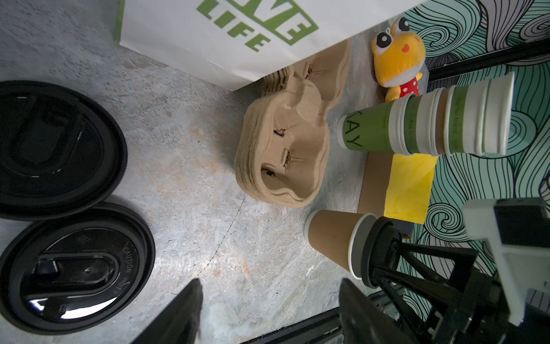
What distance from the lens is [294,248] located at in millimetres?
317

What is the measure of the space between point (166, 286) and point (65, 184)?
0.128 metres

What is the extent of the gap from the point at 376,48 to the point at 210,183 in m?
0.422

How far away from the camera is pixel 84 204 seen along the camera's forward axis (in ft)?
0.458

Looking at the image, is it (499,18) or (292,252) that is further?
(499,18)

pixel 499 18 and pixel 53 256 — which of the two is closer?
pixel 53 256

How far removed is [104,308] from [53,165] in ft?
0.341

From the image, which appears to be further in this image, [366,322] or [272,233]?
[272,233]

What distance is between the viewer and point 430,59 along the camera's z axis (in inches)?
27.32

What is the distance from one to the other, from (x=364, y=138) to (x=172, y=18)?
12.00 inches

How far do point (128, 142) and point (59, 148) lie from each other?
4.8 cm

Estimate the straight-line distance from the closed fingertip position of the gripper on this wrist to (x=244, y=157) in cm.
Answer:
10.8

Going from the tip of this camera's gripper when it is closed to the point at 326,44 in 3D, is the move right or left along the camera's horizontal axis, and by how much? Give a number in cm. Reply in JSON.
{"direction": "right", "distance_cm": 3.8}

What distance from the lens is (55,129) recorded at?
126 millimetres

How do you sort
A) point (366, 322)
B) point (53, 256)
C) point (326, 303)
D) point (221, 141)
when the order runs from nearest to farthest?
point (366, 322) → point (53, 256) → point (221, 141) → point (326, 303)

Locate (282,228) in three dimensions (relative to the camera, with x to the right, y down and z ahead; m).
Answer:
(0.018, 0.074, 0.297)

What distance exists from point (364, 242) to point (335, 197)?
0.144 meters

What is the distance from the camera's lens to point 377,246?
23.6 cm

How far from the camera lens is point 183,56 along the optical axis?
0.529 feet

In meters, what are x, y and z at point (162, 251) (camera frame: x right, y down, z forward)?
(-0.110, 0.071, 0.196)

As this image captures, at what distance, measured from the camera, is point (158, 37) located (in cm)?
14.2

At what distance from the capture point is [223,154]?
22.8cm

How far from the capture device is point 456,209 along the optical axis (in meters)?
0.632

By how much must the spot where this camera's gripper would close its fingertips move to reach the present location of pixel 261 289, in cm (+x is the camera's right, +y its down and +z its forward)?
(-1.2, 10.2, 18.6)

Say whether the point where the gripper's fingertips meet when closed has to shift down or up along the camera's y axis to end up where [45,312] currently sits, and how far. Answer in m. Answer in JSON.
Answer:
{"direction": "down", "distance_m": 0.032}

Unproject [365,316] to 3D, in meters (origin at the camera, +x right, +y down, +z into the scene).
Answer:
(0.035, 0.048, 0.071)

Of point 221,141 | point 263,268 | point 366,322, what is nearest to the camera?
point 366,322
